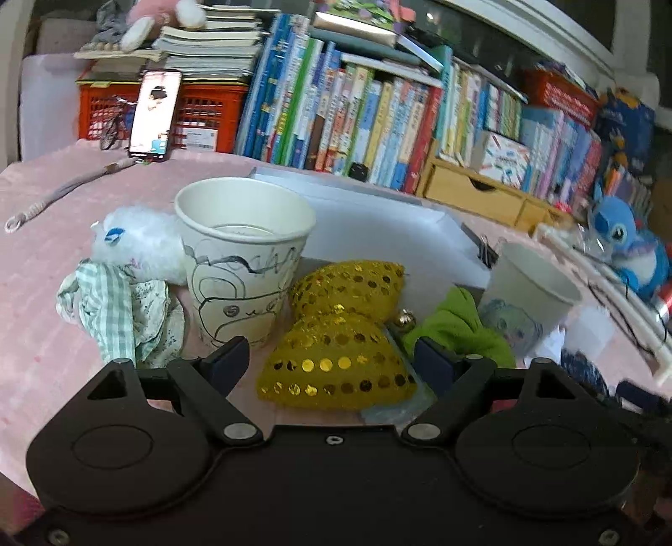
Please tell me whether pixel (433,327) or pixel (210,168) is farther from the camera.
Pixel (210,168), it's more distant.
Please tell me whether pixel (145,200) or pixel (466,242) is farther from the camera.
Pixel (466,242), it's more distant.
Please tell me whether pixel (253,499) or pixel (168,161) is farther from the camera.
Pixel (168,161), it's more distant.
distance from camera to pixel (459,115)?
Approximately 58.3 centimetres.
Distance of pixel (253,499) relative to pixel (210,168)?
About 49.2 centimetres apart.
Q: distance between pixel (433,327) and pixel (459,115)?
It comes to 59.1 centimetres.
